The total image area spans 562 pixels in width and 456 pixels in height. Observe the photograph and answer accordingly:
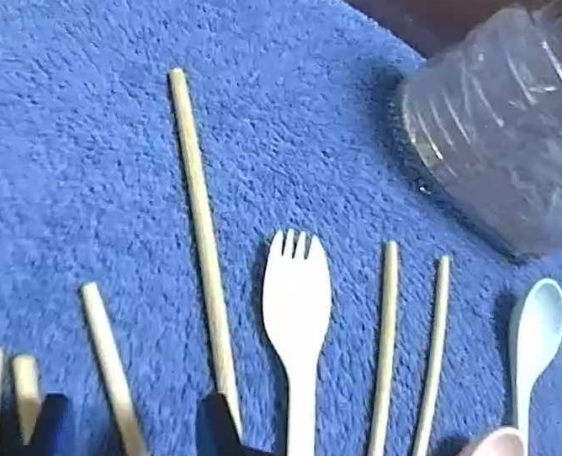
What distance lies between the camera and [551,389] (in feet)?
0.930

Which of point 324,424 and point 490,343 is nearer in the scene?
point 324,424

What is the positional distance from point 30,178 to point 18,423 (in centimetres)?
7.4

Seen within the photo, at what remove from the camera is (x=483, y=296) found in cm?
25.9

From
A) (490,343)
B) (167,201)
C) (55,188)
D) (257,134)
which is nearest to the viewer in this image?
(55,188)

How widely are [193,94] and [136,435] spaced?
0.407 feet

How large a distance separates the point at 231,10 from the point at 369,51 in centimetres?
8.7

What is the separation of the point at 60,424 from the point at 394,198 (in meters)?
0.182

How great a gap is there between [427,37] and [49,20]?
23.2 cm

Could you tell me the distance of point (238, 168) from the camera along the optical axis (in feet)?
0.625

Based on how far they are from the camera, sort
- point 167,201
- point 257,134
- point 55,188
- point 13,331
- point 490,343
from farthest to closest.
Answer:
point 490,343 → point 257,134 → point 167,201 → point 55,188 → point 13,331

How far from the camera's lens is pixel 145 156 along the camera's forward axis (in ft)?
0.558

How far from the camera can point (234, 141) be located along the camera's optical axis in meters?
0.194

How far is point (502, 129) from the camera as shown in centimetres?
21.2

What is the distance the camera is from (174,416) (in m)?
0.145

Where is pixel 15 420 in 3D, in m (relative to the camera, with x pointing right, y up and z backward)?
(-0.069, -0.052, -0.118)

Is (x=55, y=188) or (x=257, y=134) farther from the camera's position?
(x=257, y=134)

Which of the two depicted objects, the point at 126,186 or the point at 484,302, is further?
the point at 484,302

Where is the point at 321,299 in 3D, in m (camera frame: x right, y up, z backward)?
(0.015, -0.025, -0.183)

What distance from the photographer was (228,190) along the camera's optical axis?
0.185 meters

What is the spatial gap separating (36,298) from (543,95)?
0.674 ft

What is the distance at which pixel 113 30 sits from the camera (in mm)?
182

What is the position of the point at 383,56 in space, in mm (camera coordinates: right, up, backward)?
(62, 95, -279)
